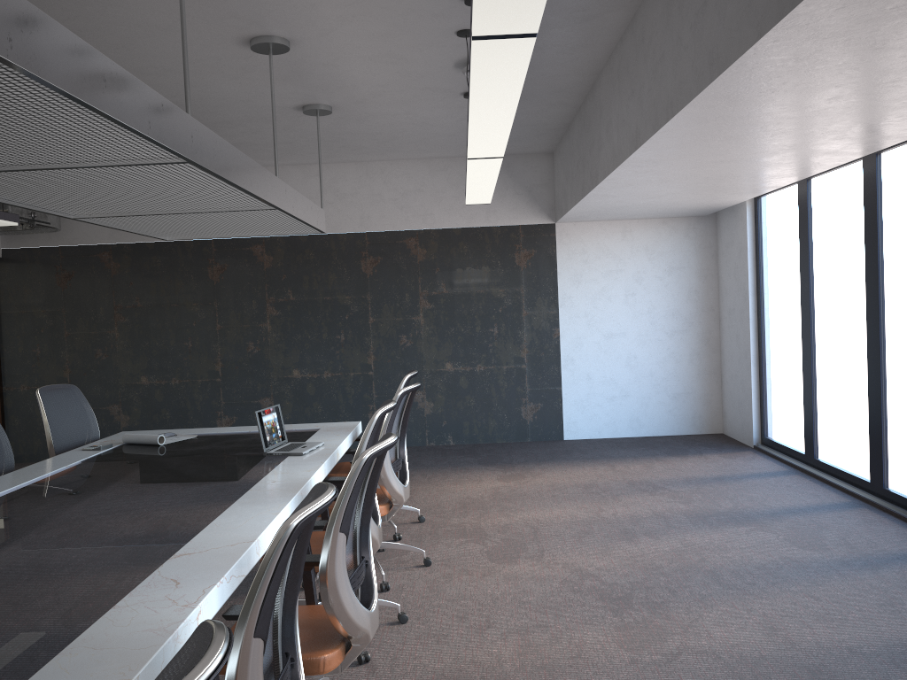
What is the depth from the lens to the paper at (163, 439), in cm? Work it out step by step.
Edge pixels: (121, 437), (196, 437)
Actual span across the view ≈ 54.5 cm
Span in the image = 196 - 121 = 75 px
Focal length ≈ 790 px
Distance from the camera = focal length * actual span / span in the image = 790 * 54.5 / 75 = 574.1 cm
